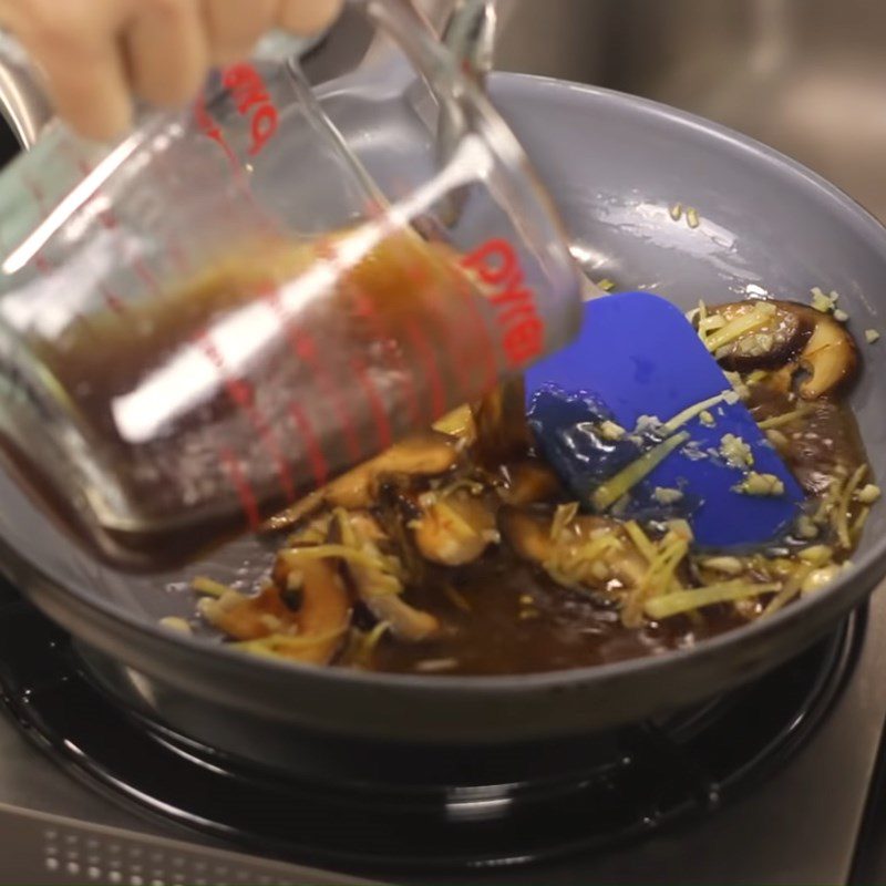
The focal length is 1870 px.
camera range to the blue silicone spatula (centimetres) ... 57.5
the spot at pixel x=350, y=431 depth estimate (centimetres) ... 45.2
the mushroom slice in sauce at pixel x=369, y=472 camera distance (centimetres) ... 54.4
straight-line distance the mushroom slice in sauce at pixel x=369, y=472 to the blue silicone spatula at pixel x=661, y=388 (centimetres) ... 9.7
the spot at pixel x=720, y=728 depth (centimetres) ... 49.9
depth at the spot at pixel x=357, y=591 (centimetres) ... 51.2
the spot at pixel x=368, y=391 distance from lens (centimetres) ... 45.1
